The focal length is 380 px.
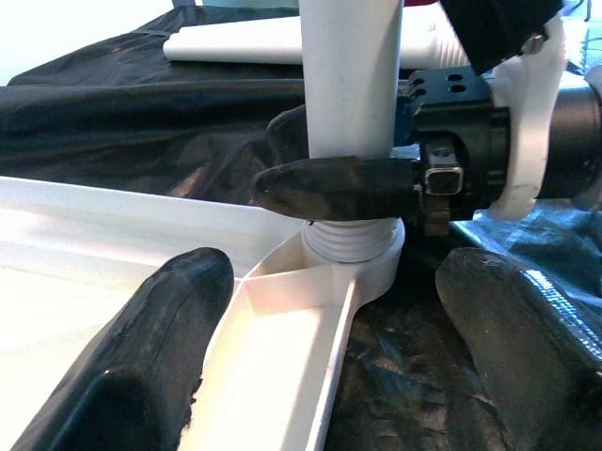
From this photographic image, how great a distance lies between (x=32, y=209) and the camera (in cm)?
23.0

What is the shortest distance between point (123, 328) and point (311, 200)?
8.8 cm

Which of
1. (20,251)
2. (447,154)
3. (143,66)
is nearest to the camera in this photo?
(447,154)

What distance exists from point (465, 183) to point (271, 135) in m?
0.094

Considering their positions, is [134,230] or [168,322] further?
[134,230]

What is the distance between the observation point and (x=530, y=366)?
0.220ft

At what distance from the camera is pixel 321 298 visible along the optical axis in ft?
0.593

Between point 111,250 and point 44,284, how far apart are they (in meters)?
0.038

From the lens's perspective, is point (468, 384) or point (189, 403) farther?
point (468, 384)

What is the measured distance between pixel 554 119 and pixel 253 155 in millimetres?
202

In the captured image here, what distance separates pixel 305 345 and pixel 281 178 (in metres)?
0.077

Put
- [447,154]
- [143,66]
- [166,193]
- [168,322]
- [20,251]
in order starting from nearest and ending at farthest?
[168,322]
[447,154]
[20,251]
[166,193]
[143,66]

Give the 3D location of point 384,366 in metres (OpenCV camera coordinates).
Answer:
(0.034, 0.064, 0.172)

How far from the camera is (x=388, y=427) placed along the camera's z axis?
15.4 cm

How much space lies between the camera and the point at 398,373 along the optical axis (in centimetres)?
17.0

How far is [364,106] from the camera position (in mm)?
132

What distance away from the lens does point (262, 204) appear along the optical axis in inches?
5.95

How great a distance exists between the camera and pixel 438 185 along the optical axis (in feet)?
0.418

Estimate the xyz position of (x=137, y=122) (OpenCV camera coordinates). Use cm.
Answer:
(-14.8, -9.0, 32.1)

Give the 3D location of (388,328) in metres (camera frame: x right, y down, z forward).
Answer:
(0.039, 0.050, 0.185)

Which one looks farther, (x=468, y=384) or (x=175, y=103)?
(x=175, y=103)

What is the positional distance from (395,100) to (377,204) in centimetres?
3.9

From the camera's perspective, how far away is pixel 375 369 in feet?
0.562
